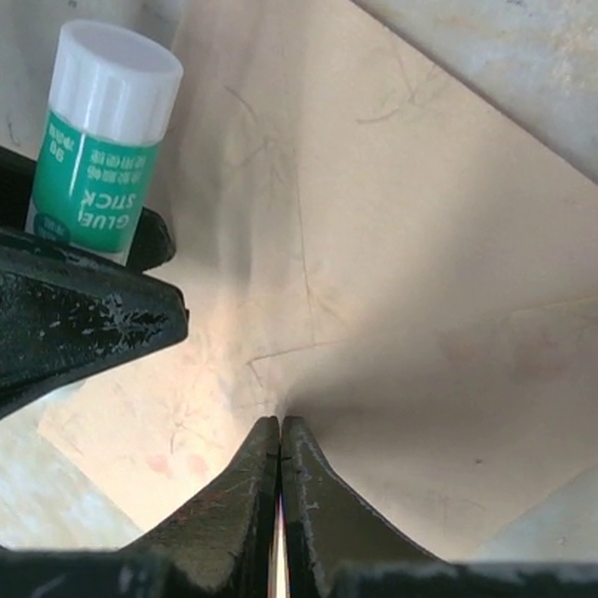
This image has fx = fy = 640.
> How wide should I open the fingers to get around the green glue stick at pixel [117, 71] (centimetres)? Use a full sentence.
The green glue stick at pixel [117, 71] is roughly 1.8 centimetres across.
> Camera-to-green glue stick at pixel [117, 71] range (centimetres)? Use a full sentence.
From where the picture was taken, the green glue stick at pixel [117, 71] is about 9.5 centimetres away.
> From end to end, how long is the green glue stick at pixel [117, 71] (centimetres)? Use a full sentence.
Measured end to end, the green glue stick at pixel [117, 71] is approximately 3.7 centimetres.
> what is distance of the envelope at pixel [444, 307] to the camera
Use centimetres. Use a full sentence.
The envelope at pixel [444, 307] has a depth from the camera of 11.8 centimetres.
